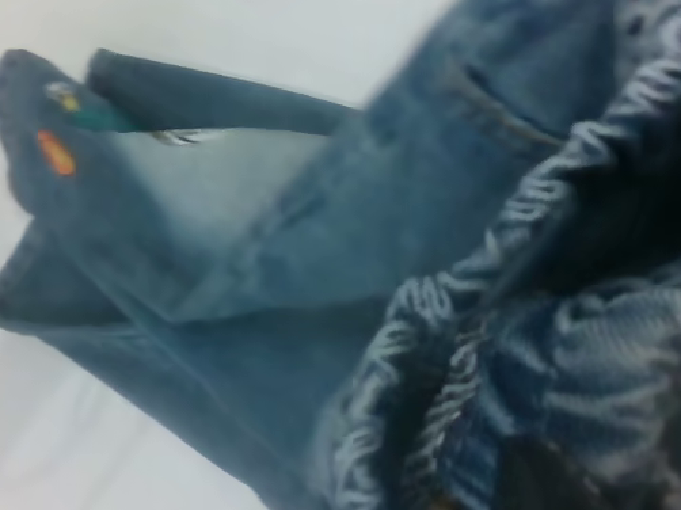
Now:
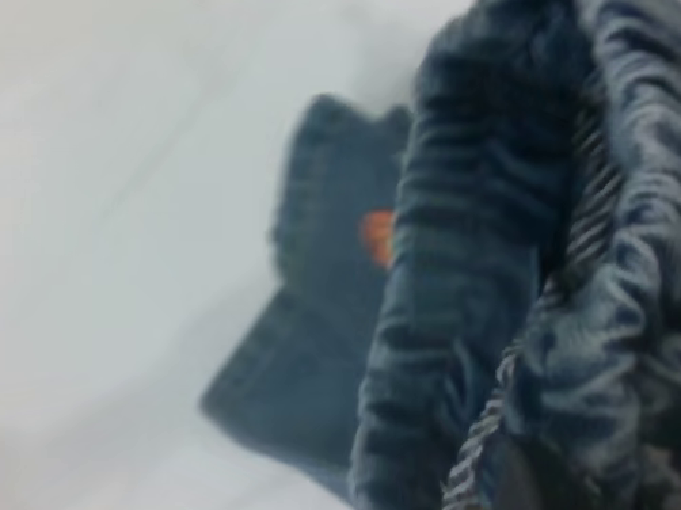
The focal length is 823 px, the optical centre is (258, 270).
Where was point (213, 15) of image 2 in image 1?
out of view
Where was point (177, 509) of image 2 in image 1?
out of view
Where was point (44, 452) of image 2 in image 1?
out of view
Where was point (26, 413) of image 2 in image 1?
out of view
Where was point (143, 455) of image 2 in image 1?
out of view
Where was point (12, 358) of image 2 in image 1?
out of view
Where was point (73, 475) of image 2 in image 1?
out of view
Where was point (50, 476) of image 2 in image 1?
out of view
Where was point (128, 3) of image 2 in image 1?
out of view
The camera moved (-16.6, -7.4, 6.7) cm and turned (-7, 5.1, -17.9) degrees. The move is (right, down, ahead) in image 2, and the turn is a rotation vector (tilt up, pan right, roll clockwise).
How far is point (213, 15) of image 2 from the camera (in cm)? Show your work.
Match in image 1: out of view, so can't triangulate
Depth ≈ 47.6 cm
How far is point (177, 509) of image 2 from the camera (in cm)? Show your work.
Match in image 1: out of view, so can't triangulate
Depth ≈ 39.7 cm
